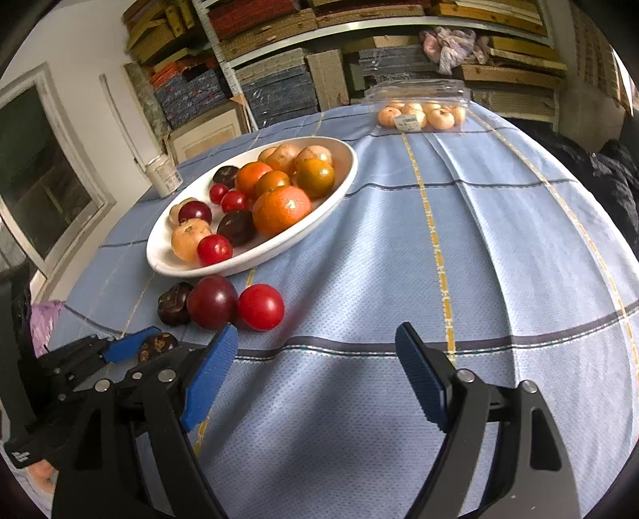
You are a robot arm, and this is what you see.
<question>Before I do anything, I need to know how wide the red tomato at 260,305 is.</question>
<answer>3.2 centimetres</answer>
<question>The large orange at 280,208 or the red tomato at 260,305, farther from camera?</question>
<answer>the large orange</answer>
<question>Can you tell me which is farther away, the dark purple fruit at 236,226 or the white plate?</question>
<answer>the dark purple fruit</answer>
